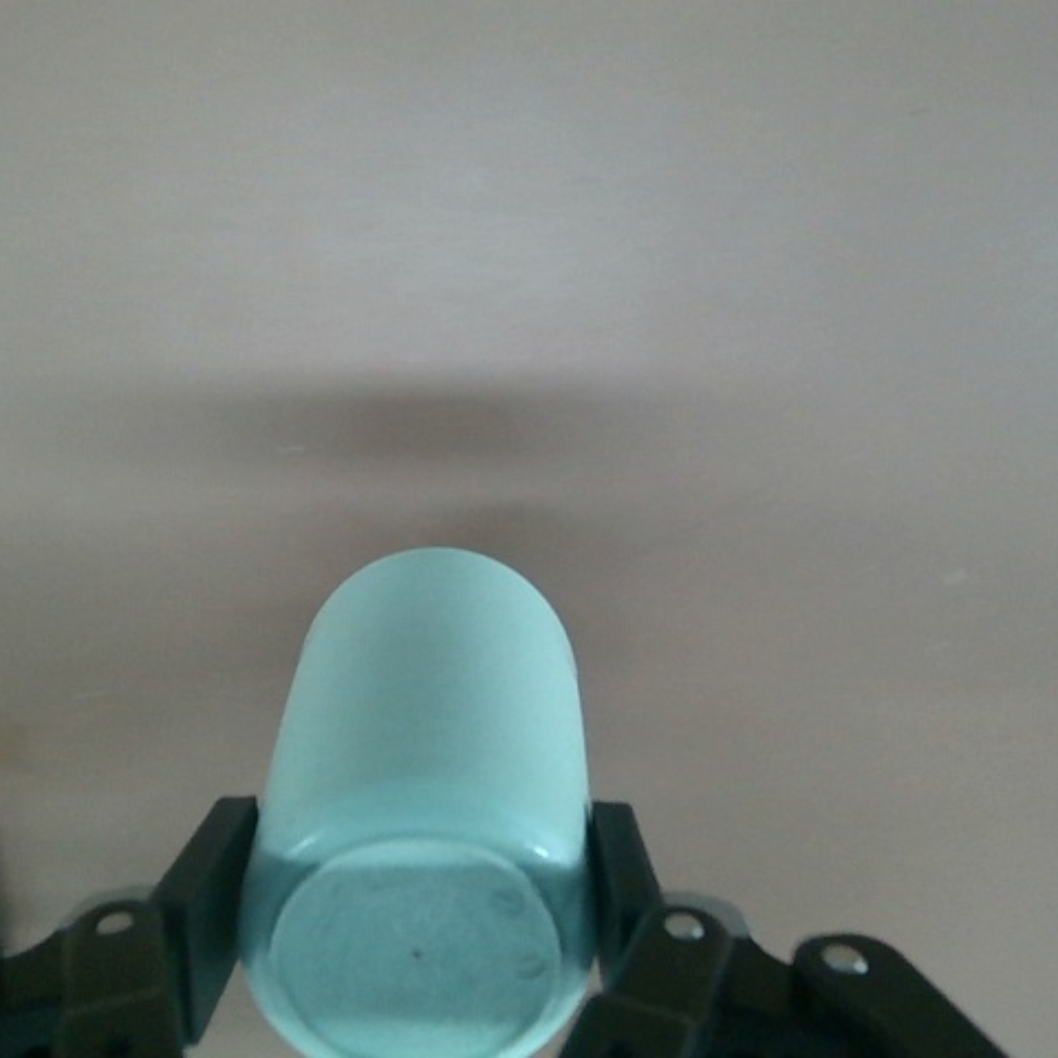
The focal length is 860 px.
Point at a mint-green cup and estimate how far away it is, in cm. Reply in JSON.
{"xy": [419, 913], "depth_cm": 12.6}
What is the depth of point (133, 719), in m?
0.36
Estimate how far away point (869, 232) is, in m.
0.33
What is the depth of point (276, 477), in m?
0.34
